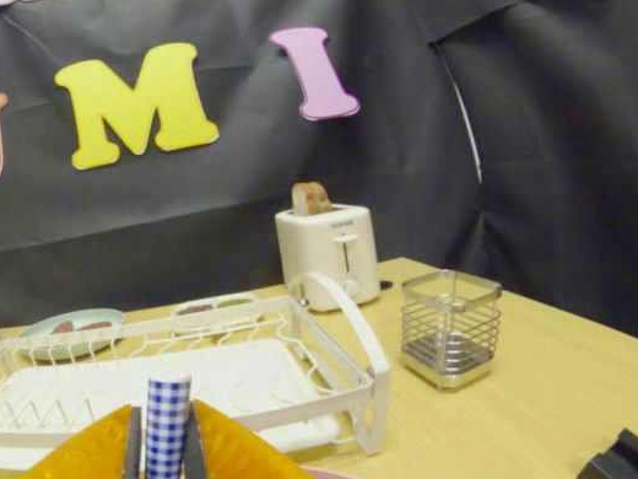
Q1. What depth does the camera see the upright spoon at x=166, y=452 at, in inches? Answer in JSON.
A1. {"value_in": 3.8}

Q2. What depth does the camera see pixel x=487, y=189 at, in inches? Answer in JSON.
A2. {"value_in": 42.2}

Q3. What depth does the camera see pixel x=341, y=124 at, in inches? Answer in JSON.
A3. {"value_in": 37.9}

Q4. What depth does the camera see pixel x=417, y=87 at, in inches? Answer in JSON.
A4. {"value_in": 40.6}

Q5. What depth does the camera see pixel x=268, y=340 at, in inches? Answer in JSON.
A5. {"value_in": 19.3}

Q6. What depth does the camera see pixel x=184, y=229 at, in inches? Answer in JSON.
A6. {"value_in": 32.8}

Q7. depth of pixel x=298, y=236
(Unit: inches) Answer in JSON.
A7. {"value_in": 25.4}

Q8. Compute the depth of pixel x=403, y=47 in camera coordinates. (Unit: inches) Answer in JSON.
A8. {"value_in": 40.1}

